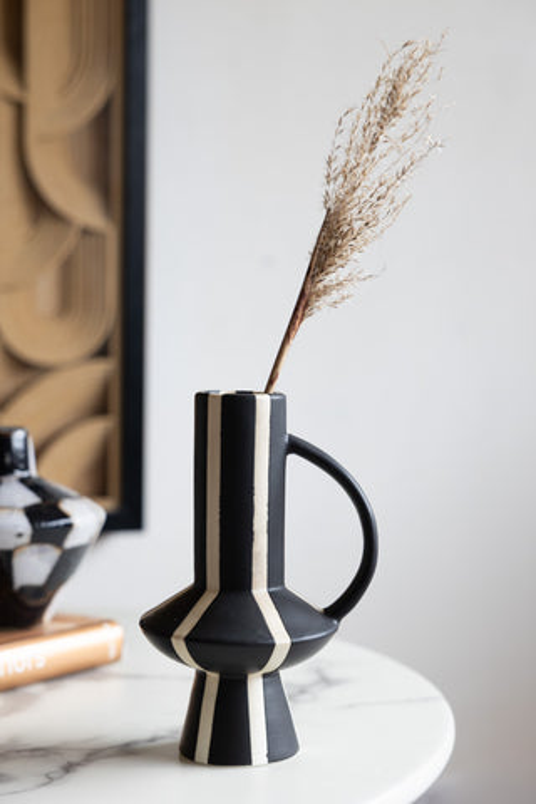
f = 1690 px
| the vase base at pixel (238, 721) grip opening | 77 millimeters |
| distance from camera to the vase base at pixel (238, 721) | 1200 millimeters |
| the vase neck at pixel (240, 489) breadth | 63 millimeters |
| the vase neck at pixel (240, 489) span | 140 millimeters |
